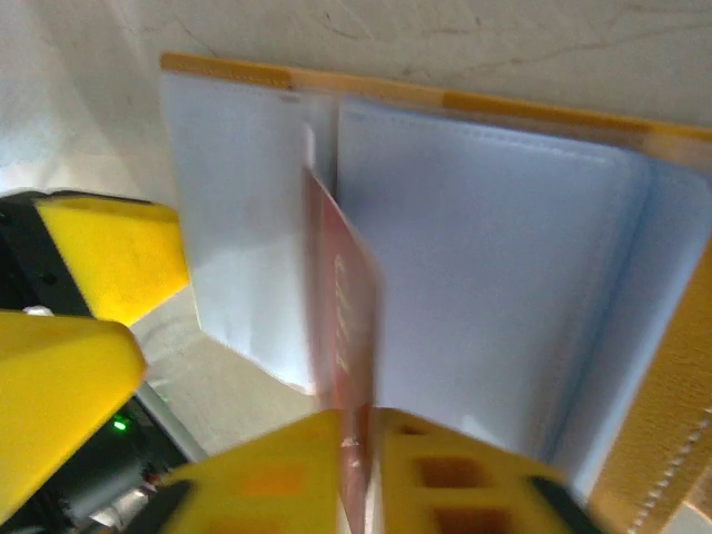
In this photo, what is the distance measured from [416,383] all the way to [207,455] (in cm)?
21.1

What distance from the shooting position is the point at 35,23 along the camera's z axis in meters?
0.22

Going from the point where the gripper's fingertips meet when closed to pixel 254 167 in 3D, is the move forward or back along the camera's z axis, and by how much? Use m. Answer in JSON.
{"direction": "forward", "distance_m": 0.023}

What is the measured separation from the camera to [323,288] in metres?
0.11

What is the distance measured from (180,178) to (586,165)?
0.373 feet

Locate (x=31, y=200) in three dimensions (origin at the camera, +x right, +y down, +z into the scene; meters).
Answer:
(-0.116, -0.025, 0.157)

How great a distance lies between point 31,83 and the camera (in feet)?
0.86

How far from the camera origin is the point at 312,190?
10.6 centimetres

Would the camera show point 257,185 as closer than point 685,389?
No

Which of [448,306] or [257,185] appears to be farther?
[257,185]

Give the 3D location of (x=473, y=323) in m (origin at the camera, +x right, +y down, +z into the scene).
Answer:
(0.025, 0.011, 0.090)

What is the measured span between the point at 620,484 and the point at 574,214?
0.06 m

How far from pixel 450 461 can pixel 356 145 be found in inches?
2.51

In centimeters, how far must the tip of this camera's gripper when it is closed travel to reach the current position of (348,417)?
0.4

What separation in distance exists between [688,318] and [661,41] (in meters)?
0.04

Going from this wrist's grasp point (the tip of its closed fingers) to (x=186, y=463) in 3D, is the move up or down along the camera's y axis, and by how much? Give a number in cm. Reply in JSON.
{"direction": "down", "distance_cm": 10.5}

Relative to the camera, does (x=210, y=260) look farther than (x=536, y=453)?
Yes

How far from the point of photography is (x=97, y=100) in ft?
0.66

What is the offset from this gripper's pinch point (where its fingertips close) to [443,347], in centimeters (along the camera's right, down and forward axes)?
(1.9, -1.7, 0.5)

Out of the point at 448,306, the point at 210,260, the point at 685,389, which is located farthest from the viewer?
the point at 210,260

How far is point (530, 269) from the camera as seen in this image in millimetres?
78

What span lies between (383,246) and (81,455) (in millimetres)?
323

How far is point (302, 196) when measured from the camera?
0.360 ft

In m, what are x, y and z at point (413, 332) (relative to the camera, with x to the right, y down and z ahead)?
(0.014, 0.015, 0.101)

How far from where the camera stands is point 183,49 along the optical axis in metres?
0.14

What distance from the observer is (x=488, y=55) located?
77 millimetres

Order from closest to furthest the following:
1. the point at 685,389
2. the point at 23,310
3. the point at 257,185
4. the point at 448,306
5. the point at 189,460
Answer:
the point at 685,389, the point at 448,306, the point at 257,185, the point at 23,310, the point at 189,460
